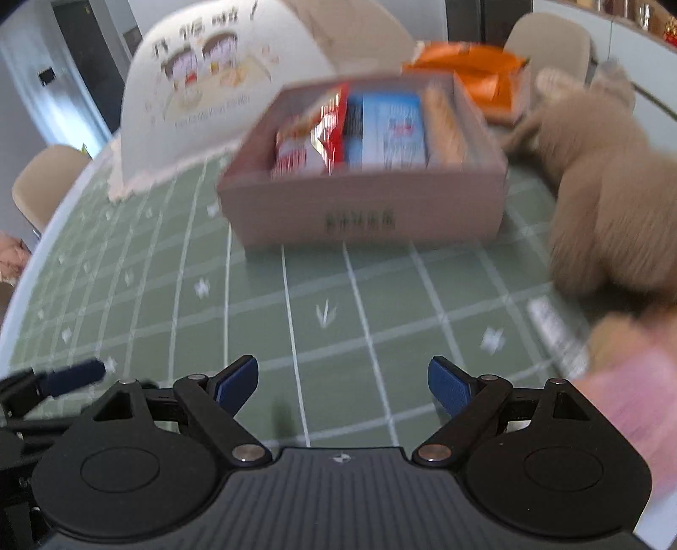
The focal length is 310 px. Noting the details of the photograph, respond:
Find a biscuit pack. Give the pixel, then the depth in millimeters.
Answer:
[444,126], 237 millimeters

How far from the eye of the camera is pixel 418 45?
0.525 meters

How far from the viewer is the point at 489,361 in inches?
6.38

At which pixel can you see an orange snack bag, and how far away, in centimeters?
(478, 71), 27.3 centimeters

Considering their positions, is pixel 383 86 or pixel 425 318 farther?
pixel 383 86

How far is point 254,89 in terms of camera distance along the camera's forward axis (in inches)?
13.51

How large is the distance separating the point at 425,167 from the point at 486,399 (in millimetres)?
137

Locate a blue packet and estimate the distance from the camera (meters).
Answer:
[389, 131], 0.234 meters

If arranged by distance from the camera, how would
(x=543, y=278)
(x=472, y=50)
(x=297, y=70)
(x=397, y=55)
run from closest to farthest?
(x=543, y=278) → (x=472, y=50) → (x=297, y=70) → (x=397, y=55)

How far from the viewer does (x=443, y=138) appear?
23.1 centimetres

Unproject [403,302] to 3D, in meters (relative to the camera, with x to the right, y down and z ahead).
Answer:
(0.039, 0.011, 0.195)

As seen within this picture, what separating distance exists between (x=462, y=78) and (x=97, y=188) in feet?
2.006

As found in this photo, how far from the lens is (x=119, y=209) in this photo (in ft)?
1.158

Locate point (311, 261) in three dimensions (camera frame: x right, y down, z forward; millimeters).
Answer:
(-22, -17, 228)

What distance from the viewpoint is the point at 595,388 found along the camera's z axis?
109mm

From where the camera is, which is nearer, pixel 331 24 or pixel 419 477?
pixel 419 477

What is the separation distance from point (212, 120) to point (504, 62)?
0.370 m

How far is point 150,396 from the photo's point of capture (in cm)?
7.7

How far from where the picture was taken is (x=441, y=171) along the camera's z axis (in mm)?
169

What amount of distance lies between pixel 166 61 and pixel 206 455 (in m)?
0.500

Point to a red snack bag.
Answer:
(308, 135)
